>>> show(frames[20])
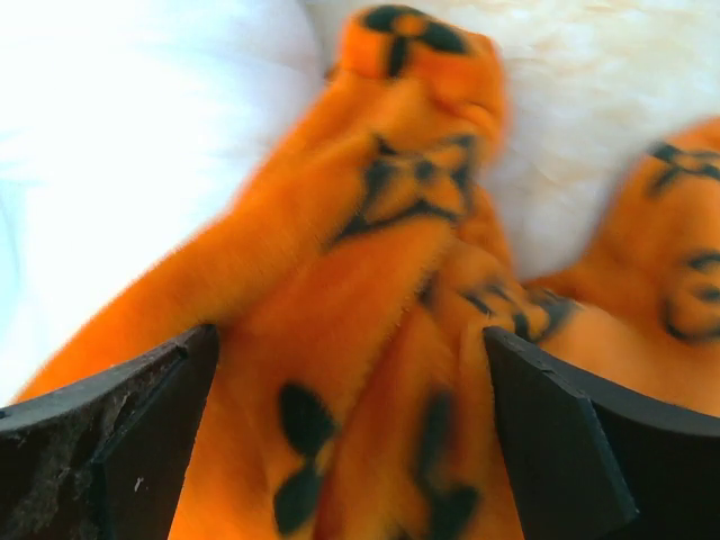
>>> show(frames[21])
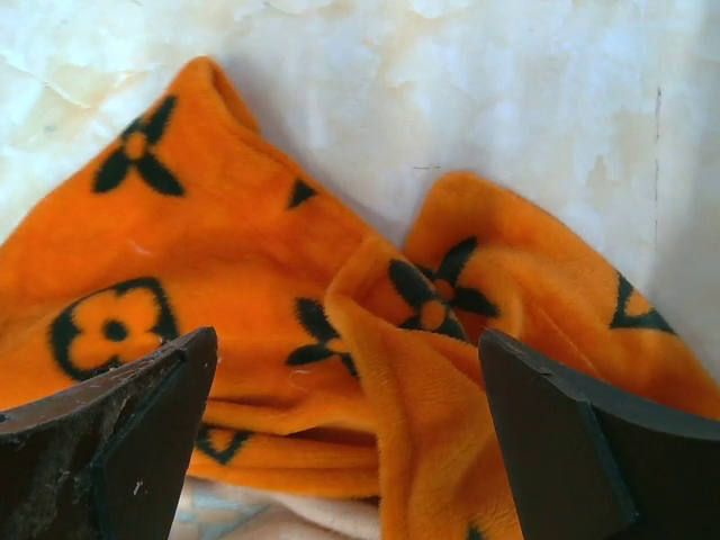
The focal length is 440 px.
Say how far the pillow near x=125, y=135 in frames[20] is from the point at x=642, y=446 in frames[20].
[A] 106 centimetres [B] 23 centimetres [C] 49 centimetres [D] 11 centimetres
B

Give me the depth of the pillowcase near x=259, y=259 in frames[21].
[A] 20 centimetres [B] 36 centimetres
A

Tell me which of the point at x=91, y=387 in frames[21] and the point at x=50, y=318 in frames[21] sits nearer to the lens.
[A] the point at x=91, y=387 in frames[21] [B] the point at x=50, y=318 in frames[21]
A

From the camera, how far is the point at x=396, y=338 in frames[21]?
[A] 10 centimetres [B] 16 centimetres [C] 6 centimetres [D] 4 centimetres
B

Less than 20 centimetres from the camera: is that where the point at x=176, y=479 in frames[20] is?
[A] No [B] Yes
B

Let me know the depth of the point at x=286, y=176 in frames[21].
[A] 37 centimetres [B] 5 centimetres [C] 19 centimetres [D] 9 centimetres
C

